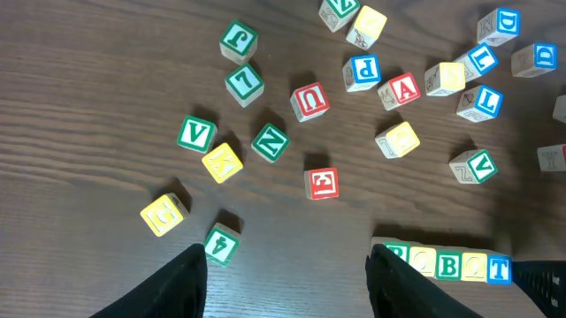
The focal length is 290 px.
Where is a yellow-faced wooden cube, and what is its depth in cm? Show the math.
Pixel: (165, 212)
Opposite edges: (154, 200), (174, 226)
Apparent span = √((174 − 154)² + (226 − 200)²) = 33 px
True span ≈ 3.0 cm
Depth = focal length × true span / apparent span = 290 × 3.0 / 33 = 26.4 cm
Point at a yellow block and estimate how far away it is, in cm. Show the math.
Pixel: (223, 163)
Opposite edges: (213, 150), (231, 176)
Apparent span = √((231 − 213)² + (176 − 150)²) = 32 px
True span ≈ 3.1 cm
Depth = focal length × true span / apparent span = 290 × 3.1 / 32 = 28.1 cm
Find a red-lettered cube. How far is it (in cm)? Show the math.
Pixel: (309, 101)
Opposite edges: (303, 86), (315, 117)
Apparent span = √((315 − 303)² + (117 − 86)²) = 33 px
True span ≈ 3.4 cm
Depth = focal length × true span / apparent span = 290 × 3.4 / 33 = 29.9 cm
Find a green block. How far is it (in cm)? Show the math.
Pixel: (270, 144)
Opposite edges: (261, 156), (280, 130)
Apparent span = √((280 − 261)² + (156 − 130)²) = 32 px
True span ≈ 3.2 cm
Depth = focal length × true span / apparent span = 290 × 3.2 / 32 = 29.0 cm
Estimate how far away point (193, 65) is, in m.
0.32
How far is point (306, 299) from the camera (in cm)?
31.5
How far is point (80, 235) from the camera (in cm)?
29.2
